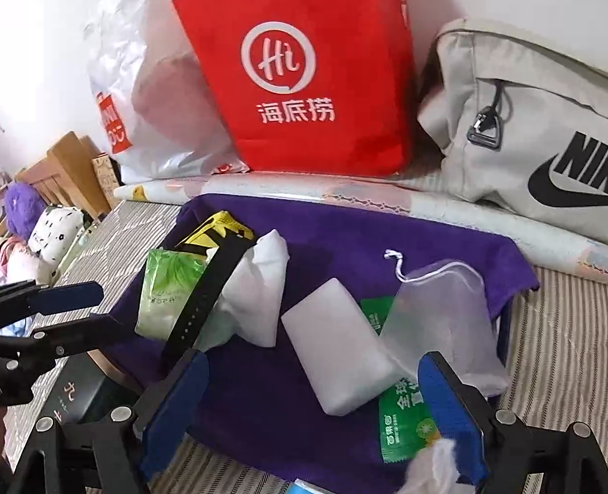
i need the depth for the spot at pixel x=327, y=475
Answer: 0.127 m
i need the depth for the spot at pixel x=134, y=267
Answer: 0.353 m
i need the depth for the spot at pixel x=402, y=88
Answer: 0.256 m
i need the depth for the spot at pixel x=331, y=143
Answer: 0.320 m
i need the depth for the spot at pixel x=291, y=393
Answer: 0.192 m
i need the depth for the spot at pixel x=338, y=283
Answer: 0.203 m
